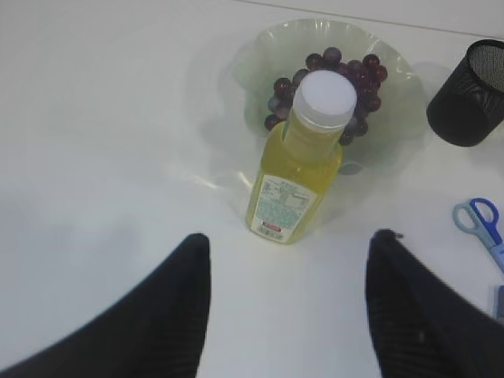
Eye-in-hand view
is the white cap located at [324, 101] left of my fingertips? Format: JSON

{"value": false}

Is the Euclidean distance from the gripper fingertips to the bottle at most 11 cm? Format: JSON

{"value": false}

